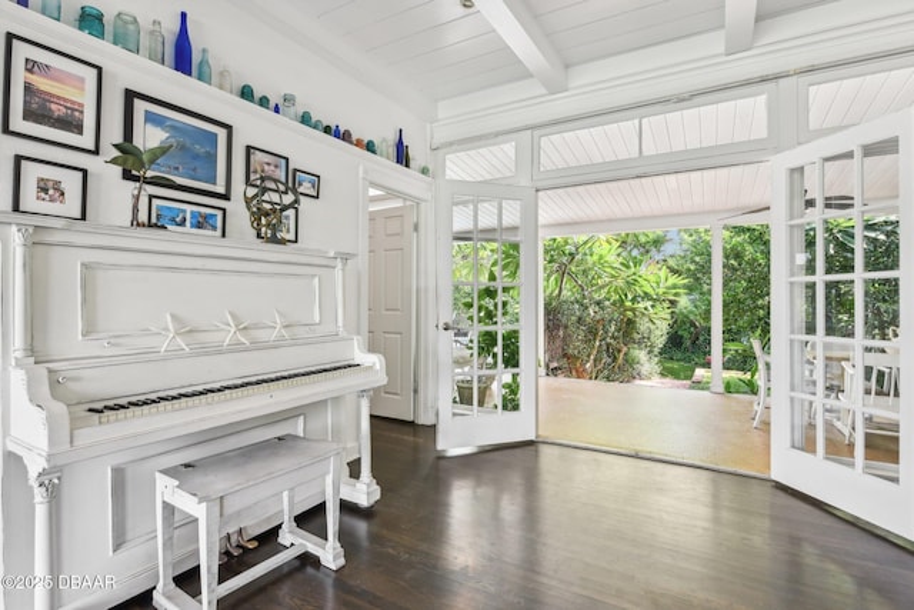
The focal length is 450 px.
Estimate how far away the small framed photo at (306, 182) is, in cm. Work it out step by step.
Opposite edges: (294, 168), (318, 198)
Real span ≈ 23.8 cm
Apparent span = √((318 - 294)² + (198 - 168)²) = 38 px
Distance from the camera = focal length × real span / apparent span = 450 × 23.8 / 38 = 281.8 cm
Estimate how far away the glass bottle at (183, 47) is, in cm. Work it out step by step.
Opposite edges: (183, 10), (183, 74)
Real span ≈ 29.7 cm
Apparent span = 74 - 10 = 64 px
Distance from the camera = focal length × real span / apparent span = 450 × 29.7 / 64 = 208.8 cm
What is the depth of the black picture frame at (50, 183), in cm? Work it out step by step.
Opposite edges: (12, 187), (87, 187)
Real span ≈ 28.1 cm
Apparent span = 87 - 12 = 75 px
Distance from the camera = focal length × real span / apparent span = 450 × 28.1 / 75 = 168.6 cm
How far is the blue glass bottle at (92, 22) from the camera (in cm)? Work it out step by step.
Opposite edges: (91, 5), (91, 35)
Real span ≈ 11.9 cm
Apparent span = 35 - 5 = 30 px
Distance from the camera = focal length × real span / apparent span = 450 × 11.9 / 30 = 178.5 cm
